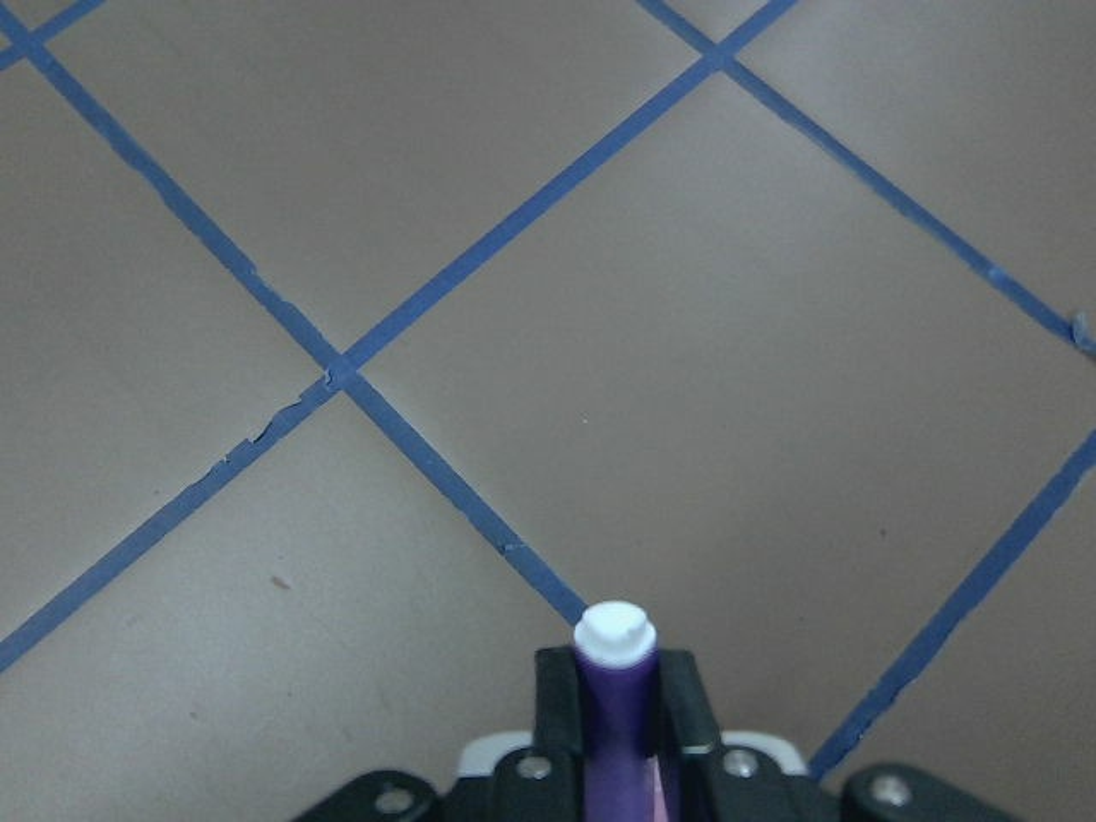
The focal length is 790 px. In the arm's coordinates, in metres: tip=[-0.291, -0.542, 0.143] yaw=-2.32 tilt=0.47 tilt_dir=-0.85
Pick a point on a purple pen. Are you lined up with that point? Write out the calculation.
Purple pen: at (615, 716)
Where the gripper would land: (614, 698)
Gap right in the picture ≈ -0.002 m
Gap up in the picture ≈ -0.003 m
Picture right, in the arm's axes = (cos(yaw), sin(yaw)) = (cos(-2.32), sin(-2.32)) = (-0.681, -0.732)
Picture up, in the arm's axes = (-sin(yaw), cos(yaw)) = (0.732, -0.681)
Move = gap right × picture right + gap up × picture up = -0.002 × (-0.681, -0.732) + (-0.003) × (0.732, -0.681) = (-0.001, 0.004) m
Goal = tip + move = (-0.291, -0.542) + (-0.001, 0.004) = (-0.292, -0.538) m
Distance to move = √((-0.001)² + 0.004²) = 0.004 m
Lined up (within 0.02 m)? 0.004 < 0.02, so yes
